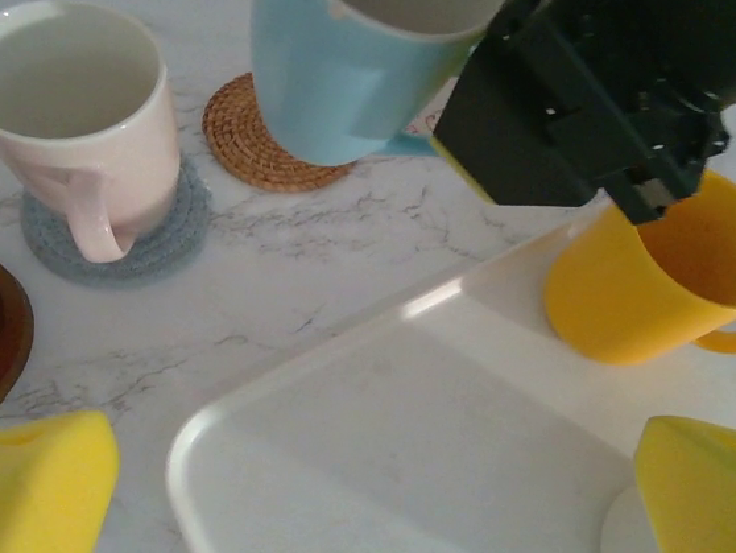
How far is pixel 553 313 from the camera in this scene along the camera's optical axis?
12.04 inches

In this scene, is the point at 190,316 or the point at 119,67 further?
the point at 190,316

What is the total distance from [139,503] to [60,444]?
19.0 centimetres

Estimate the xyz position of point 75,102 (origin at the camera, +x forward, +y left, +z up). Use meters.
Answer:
(0.256, 0.146, 0.087)

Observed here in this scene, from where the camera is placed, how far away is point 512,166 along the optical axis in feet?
0.563

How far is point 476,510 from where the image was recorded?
26.2cm

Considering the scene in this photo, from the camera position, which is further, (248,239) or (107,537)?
(248,239)

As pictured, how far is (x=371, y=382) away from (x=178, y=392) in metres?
0.101

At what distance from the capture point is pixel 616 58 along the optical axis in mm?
123

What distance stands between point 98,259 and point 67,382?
8.6cm

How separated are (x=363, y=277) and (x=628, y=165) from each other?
0.203 metres

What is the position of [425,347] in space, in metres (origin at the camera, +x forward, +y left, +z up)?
(0.298, -0.033, -0.041)

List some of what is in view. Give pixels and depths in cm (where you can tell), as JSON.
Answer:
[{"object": "woven coaster", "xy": [260, 136]}, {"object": "blue cup", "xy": [346, 74], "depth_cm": 15.7}]

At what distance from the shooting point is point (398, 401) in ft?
0.921

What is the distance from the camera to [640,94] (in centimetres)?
12.3

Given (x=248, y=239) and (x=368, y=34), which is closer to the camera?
(x=368, y=34)

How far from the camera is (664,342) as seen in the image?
26.2cm

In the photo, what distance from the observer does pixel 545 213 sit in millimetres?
359
